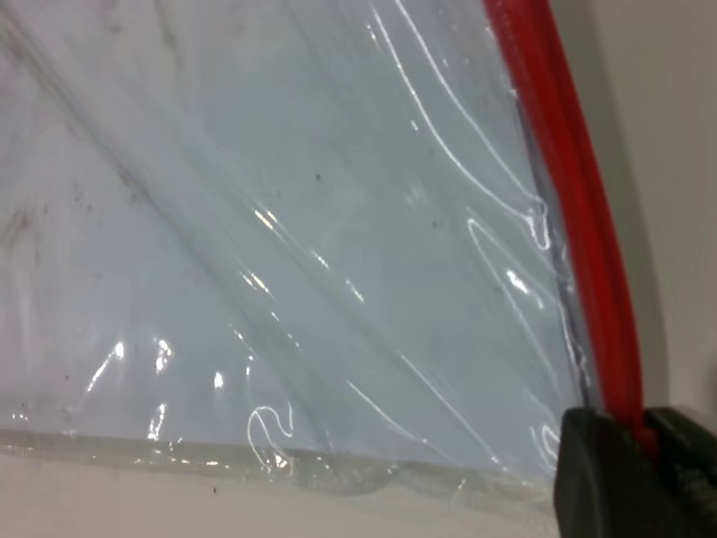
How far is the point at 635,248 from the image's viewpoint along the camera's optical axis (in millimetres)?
151

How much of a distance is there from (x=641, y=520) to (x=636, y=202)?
0.082m

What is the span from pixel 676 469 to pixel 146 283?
0.158m

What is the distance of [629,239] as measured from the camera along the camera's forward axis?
15.2 cm

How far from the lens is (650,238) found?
15.0 centimetres

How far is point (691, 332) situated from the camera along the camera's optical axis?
0.474ft

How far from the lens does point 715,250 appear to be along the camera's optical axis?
0.144 meters

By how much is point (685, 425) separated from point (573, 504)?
24mm

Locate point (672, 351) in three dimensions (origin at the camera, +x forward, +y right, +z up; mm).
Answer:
(146, 68, -16)

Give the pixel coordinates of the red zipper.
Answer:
(577, 213)

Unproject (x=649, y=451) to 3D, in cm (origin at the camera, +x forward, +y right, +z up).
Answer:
(12.1, 5.2, -3.1)

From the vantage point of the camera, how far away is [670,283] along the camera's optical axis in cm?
14.7

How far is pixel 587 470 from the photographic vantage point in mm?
105

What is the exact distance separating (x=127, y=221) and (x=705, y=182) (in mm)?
166

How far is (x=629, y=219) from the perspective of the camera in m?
0.152
